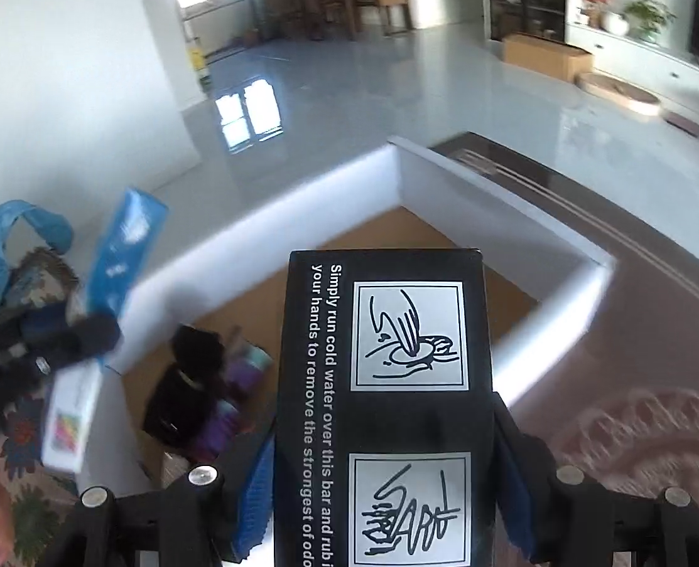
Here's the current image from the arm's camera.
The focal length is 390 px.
Input: I need to know which of the surface at (x=443, y=4) and the surface at (x=181, y=200) is farther from the camera.
Output: the surface at (x=443, y=4)
Input: What's the straight distance from the white bin at (x=439, y=171) over to the surface at (x=260, y=69)?
Output: 3.55 metres
Input: the depth at the white bin at (x=439, y=171)?
Output: 0.43 metres
Input: Is it the surface at (x=513, y=376) or the black box at (x=382, y=346) that's farther from the camera?
Output: the surface at (x=513, y=376)
